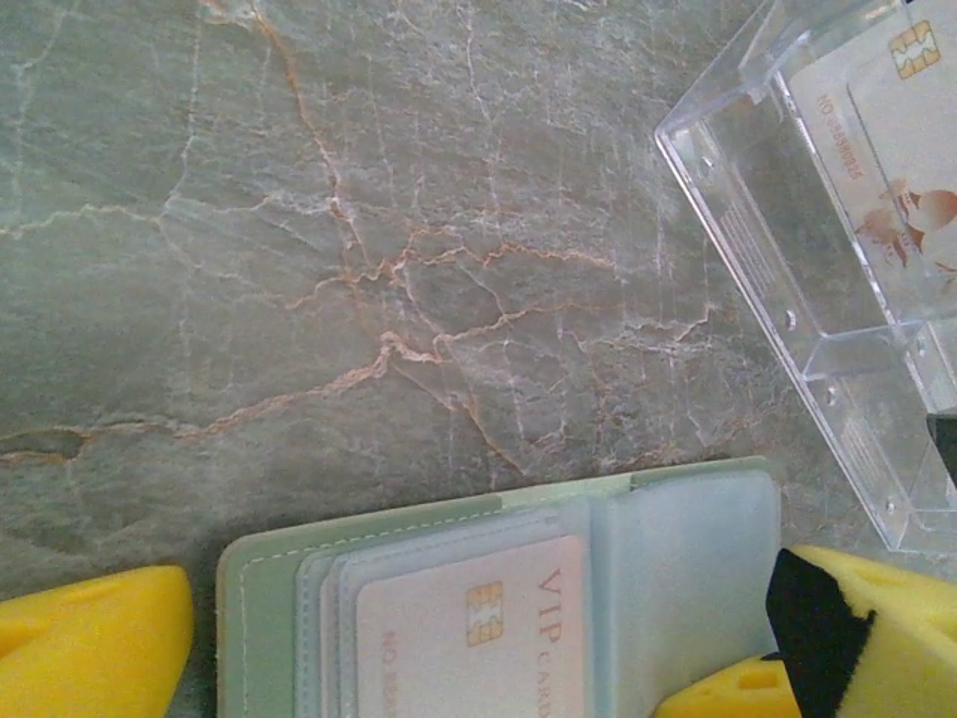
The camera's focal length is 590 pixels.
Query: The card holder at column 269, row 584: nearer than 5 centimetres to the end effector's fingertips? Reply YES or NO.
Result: YES.
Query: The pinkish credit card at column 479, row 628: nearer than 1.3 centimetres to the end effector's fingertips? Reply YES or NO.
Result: NO.
